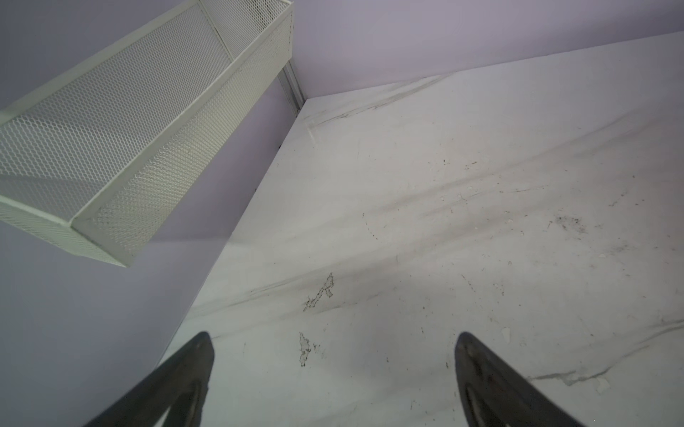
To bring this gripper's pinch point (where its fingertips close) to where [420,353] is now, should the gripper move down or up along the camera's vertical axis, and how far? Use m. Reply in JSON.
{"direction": "down", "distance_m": 0.063}

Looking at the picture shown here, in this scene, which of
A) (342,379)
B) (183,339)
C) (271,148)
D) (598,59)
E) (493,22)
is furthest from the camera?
(271,148)

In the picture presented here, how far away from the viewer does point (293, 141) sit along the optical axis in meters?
0.474

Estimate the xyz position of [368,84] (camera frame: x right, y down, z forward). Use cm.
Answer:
(7.2, -26.0, 53.2)

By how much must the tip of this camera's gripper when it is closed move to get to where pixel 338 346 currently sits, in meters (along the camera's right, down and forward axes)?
(0.004, 0.070, 0.135)

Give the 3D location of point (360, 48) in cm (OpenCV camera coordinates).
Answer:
(5.0, -30.4, 48.5)

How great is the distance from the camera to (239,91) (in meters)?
0.247

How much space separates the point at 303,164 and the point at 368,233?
0.613ft

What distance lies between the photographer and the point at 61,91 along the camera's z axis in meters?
0.217

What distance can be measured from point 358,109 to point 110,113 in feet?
1.199

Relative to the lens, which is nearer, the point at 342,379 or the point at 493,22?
the point at 342,379

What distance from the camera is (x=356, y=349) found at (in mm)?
222

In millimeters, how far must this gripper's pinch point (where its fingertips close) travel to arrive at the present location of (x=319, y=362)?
156

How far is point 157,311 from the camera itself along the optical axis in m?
0.321

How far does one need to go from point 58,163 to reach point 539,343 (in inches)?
16.94

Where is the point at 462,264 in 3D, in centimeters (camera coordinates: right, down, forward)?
(12.5, 5.0, 23.7)

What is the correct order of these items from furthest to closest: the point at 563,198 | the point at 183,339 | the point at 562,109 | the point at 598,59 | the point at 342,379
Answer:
the point at 598,59, the point at 562,109, the point at 183,339, the point at 563,198, the point at 342,379

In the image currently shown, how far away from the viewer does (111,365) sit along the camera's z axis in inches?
10.96

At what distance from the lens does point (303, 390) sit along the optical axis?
21.6cm

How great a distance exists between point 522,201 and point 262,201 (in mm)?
350

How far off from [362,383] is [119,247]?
8.27 inches

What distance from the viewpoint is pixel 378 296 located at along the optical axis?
0.245 m

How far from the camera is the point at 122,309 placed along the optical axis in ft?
0.946

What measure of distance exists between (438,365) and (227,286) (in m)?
0.256

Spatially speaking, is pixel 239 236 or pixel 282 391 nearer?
pixel 282 391

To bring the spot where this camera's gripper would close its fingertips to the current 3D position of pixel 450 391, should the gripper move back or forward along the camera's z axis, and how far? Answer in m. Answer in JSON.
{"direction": "forward", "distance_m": 0.091}

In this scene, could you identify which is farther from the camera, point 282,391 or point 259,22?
point 259,22
